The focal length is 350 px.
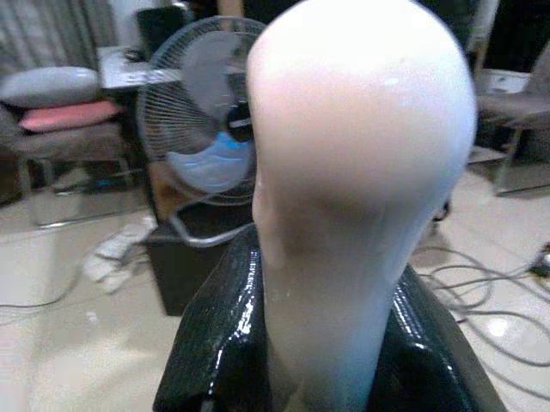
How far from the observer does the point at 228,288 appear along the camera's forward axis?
0.204ft

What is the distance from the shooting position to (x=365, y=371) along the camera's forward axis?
2.29 inches

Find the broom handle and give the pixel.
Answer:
[360, 172]

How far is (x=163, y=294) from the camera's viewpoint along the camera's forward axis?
95.1 centimetres

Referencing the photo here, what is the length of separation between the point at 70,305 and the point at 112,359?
263 mm

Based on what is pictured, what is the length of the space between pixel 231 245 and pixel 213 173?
2.491 feet

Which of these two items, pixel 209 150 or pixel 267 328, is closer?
pixel 267 328

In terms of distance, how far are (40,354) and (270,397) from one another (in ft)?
3.572

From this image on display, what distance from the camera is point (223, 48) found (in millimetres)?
752

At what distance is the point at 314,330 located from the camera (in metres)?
0.056

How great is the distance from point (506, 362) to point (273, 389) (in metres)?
1.032

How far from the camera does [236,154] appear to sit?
0.820m

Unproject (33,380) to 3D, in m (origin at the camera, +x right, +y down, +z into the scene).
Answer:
(-0.579, 0.422, 0.849)

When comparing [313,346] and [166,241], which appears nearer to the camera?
[313,346]

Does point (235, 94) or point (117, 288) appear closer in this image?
point (235, 94)

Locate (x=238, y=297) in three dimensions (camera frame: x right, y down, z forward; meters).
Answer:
(-0.006, 0.016, 0.060)

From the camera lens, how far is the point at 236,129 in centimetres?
76.8

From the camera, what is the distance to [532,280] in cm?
106.7
